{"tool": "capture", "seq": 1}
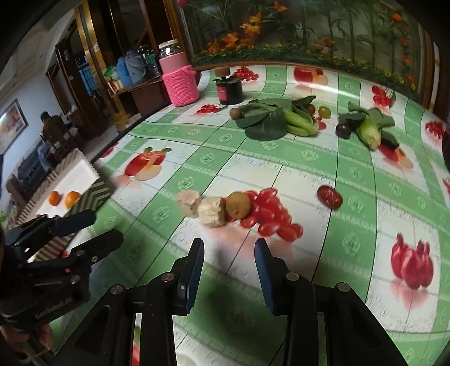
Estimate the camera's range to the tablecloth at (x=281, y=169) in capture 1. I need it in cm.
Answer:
About 19.8 cm.
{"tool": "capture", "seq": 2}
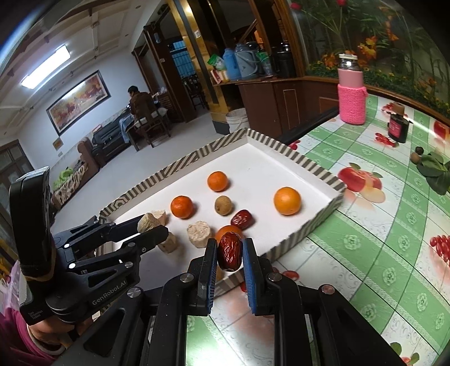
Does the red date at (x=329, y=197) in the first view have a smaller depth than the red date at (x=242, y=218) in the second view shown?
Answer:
Yes.
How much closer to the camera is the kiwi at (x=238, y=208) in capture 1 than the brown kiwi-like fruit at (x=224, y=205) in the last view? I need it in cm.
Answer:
6.8 cm.
